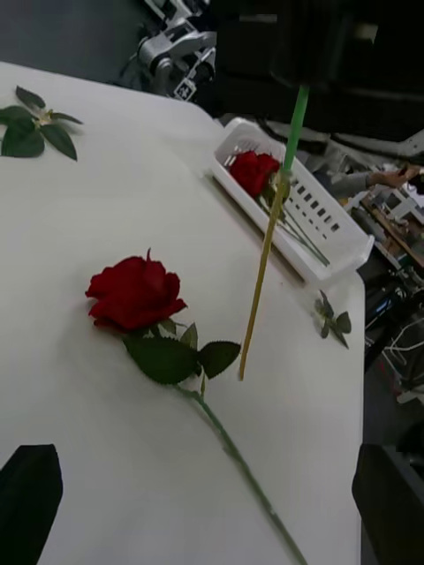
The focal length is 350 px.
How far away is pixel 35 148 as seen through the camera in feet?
1.309

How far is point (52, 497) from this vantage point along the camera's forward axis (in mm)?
105

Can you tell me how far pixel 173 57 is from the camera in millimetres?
1883

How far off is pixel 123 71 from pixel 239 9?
3.552 meters

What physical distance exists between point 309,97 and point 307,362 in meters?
0.403

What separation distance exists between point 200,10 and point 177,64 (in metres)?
0.315

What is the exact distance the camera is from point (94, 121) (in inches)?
21.24

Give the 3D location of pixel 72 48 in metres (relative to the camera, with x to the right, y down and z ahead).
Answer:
(-1.091, -1.873, 2.725)

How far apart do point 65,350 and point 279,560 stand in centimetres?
24.4

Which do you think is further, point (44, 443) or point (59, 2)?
point (59, 2)

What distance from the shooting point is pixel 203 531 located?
25.5cm

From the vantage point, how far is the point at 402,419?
2.397 meters

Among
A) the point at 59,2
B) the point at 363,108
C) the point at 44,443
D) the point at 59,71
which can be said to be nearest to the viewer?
the point at 363,108

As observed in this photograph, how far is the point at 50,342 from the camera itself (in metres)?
0.270

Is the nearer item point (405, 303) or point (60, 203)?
point (60, 203)

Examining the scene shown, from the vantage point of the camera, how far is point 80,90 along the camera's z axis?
57.7 cm

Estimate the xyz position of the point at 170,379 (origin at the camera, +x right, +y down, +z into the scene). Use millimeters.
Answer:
(-36, 86, 308)

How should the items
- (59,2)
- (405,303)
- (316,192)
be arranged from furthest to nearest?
(59,2)
(405,303)
(316,192)

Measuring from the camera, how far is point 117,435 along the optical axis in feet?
0.847

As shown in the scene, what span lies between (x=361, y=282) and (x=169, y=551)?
2.962 feet

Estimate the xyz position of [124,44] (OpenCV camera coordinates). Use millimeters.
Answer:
(-919, -2555, 3666)

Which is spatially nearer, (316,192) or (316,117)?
(316,117)

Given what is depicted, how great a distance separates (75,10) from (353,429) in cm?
427.8
